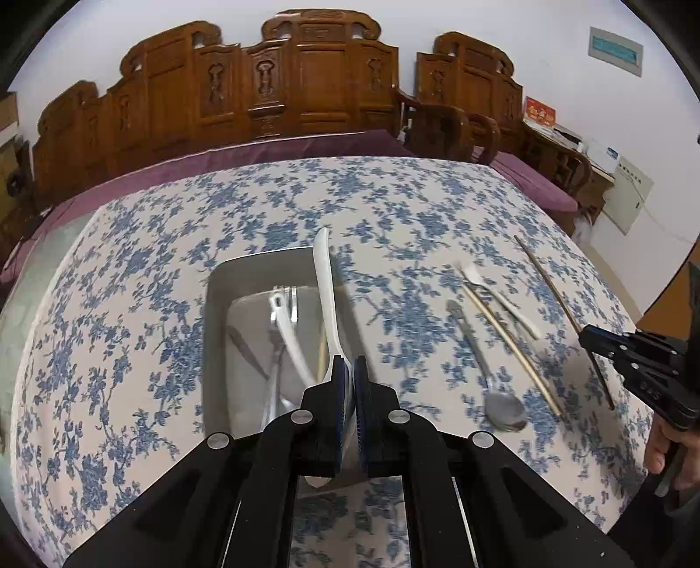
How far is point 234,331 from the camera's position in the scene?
9.78 inches

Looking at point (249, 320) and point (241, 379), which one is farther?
point (249, 320)

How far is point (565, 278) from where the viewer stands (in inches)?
13.61

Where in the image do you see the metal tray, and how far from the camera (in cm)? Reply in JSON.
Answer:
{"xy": [215, 332], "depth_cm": 21.4}

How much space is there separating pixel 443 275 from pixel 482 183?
0.382 meters

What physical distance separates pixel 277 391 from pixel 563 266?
48.8 centimetres

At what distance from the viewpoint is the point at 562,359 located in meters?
0.247

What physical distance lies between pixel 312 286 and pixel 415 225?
19.9 cm

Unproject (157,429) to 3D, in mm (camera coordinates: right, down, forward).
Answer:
(-173, 120, 175)

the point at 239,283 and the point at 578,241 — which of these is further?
the point at 578,241

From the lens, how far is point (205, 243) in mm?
335

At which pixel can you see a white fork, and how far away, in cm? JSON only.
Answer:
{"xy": [490, 289], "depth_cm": 30.6}

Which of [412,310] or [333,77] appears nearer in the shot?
[412,310]

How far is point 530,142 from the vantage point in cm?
107.9

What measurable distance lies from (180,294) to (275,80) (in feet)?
3.553

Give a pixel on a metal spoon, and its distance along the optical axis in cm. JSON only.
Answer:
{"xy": [505, 409], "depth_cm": 21.1}

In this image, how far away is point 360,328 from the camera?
26.4cm

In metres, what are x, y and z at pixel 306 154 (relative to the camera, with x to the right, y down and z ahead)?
(-0.152, -0.503, 0.840)

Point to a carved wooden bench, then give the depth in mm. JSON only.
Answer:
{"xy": [306, 88], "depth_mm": 887}

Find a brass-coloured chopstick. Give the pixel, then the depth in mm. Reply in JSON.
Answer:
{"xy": [512, 345], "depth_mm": 259}

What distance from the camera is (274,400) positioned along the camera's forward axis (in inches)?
8.24

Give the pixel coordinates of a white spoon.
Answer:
(326, 297)

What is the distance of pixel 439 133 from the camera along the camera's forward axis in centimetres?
73.9
